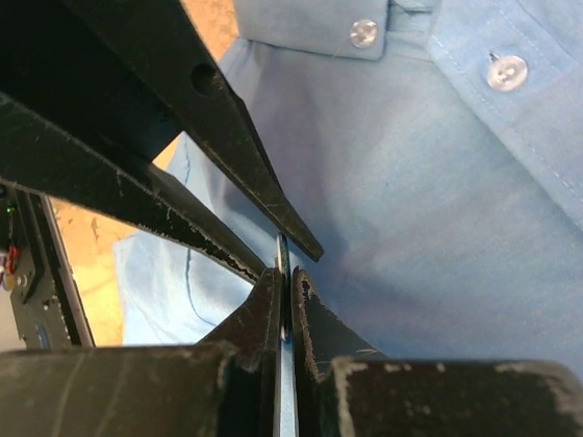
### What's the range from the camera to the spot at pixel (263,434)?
approximately 60 millimeters

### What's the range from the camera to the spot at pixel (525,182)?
approximately 131 millimeters

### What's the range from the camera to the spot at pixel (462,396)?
approximately 31 millimeters

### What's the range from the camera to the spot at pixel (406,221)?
approximately 158 millimeters

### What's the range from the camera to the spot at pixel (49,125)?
approximately 99 millimeters

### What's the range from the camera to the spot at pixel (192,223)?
approximately 132 millimeters

